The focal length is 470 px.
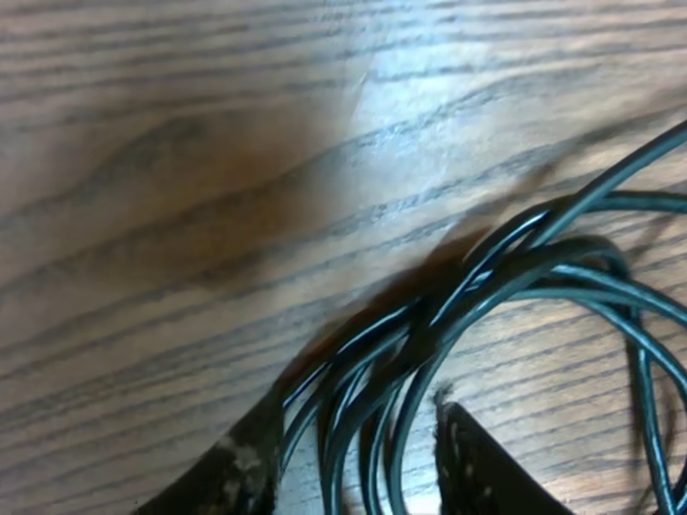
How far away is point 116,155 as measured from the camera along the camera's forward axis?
11.1 centimetres

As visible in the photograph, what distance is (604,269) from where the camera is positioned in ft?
0.405

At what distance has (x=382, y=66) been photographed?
11.0 cm

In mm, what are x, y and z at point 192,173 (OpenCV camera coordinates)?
(-36, -20, 113)

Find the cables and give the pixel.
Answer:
(510,258)

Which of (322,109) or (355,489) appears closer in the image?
(322,109)

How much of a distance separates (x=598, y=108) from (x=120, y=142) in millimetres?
118

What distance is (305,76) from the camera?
10.9cm

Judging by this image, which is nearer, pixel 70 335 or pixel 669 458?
pixel 70 335

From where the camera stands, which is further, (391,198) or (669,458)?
(669,458)

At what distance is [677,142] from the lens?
0.111 m

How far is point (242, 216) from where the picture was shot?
0.382 feet

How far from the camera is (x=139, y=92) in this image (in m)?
0.108

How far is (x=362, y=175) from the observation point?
0.116 m

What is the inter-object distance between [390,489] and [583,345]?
0.071 metres

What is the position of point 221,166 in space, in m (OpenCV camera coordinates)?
(-0.029, -0.022, 0.113)

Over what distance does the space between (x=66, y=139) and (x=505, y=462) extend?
0.112 metres

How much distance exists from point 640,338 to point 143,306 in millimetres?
137
